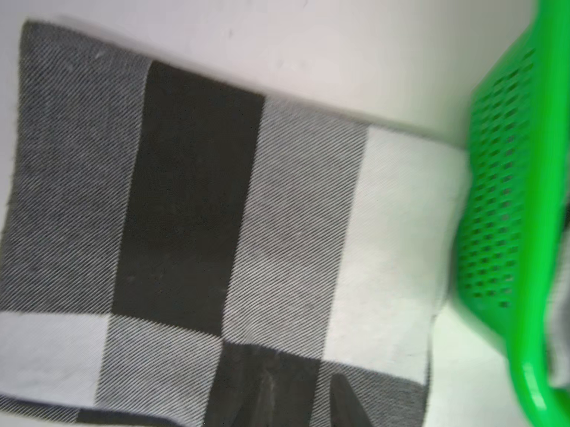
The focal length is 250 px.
Question: wrist camera vertical offset from the gripper's centerline to the green basket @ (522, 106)
Answer: Around 83 millimetres up, I think.

Question: How far does the green basket sit to either side of the jaws?
Answer: 140 millimetres right, more or less.

Question: How far from the camera would you say the green basket is?
Answer: It's 143 millimetres away.

